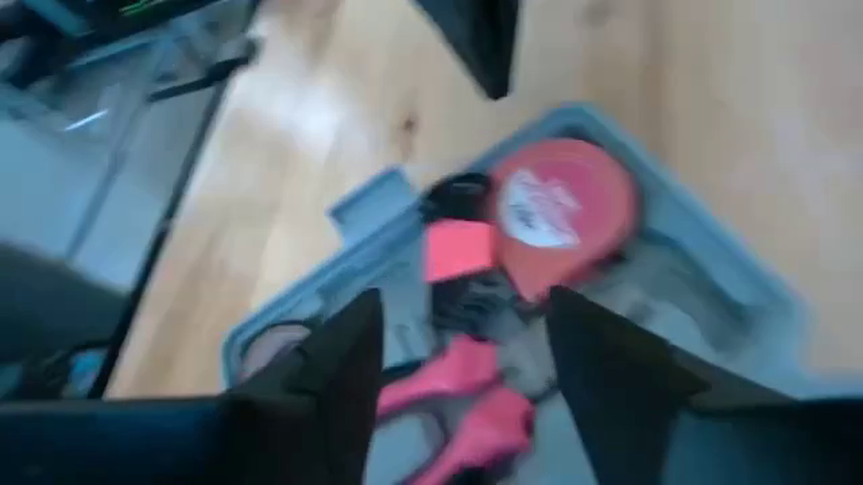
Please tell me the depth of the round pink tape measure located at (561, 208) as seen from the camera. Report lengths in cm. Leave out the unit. 16.2
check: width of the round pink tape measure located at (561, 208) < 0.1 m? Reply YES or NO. YES
